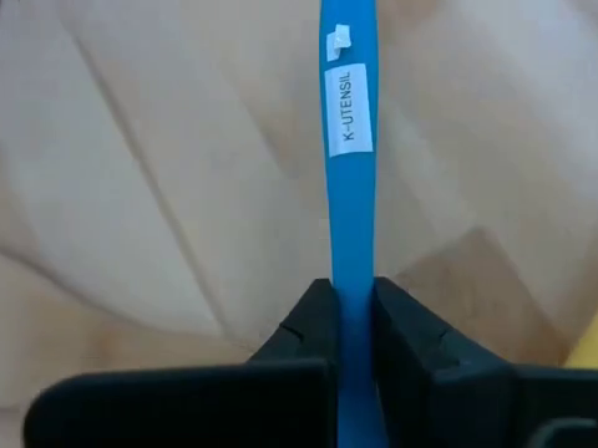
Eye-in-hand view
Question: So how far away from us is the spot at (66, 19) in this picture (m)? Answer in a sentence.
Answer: It's about 0.168 m away.

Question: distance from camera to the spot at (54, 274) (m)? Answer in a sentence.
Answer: The camera is 0.143 m from the spot at (54, 274).

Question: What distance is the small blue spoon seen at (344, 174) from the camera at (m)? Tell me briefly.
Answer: Depth: 0.100 m.

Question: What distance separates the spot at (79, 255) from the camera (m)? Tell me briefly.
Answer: Looks like 0.144 m.

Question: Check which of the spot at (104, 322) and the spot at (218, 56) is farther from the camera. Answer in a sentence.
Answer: The more distant is the spot at (218, 56).

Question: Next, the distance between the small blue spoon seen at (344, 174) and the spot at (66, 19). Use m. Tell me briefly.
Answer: Somewhere around 0.144 m.

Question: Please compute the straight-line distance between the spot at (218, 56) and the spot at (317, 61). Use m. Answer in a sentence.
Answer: I get 0.038 m.

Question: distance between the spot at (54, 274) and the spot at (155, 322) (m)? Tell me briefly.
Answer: Around 0.041 m, point to point.

